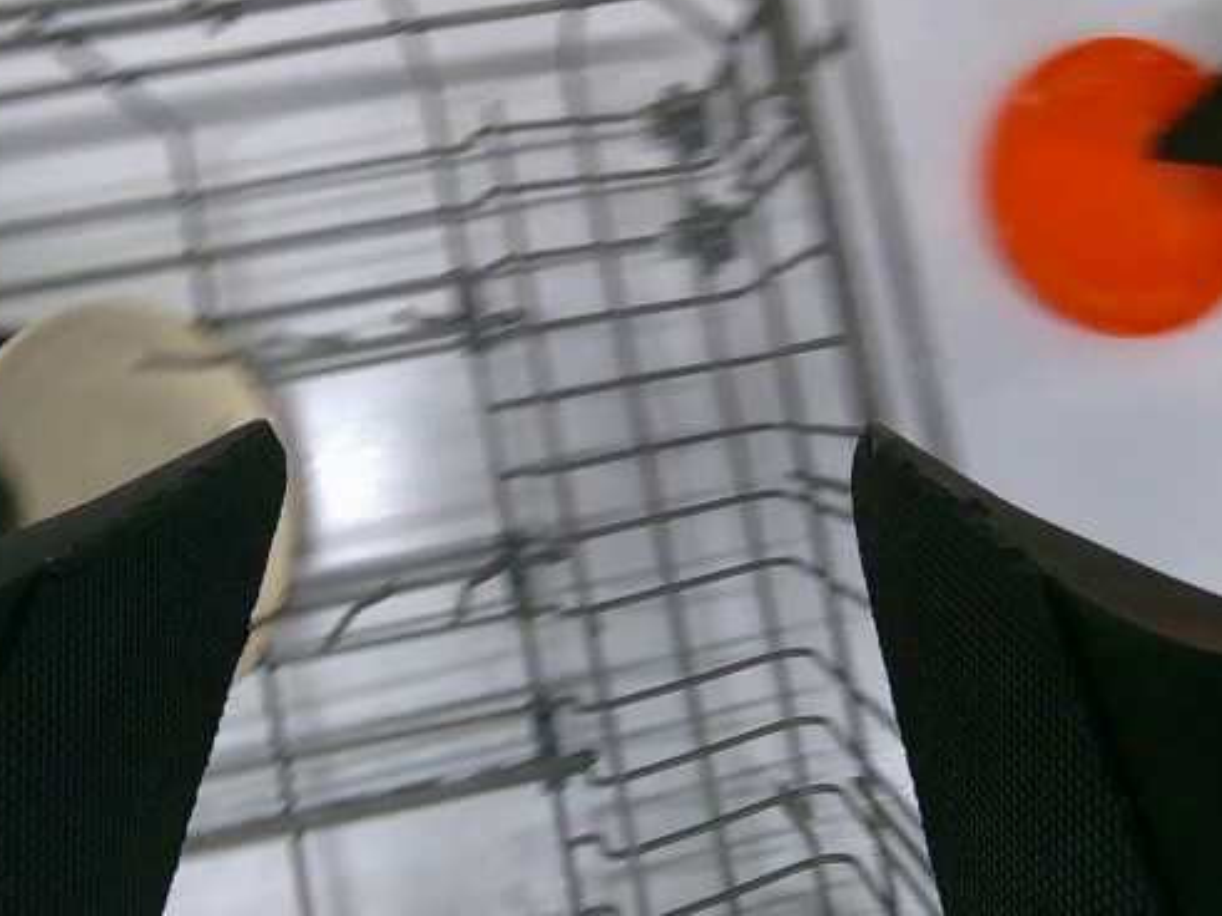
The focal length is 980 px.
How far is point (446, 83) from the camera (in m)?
0.458
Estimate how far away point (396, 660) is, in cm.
43.0
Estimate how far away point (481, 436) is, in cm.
44.4
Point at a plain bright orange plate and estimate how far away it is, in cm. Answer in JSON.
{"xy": [1128, 242], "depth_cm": 48.5}
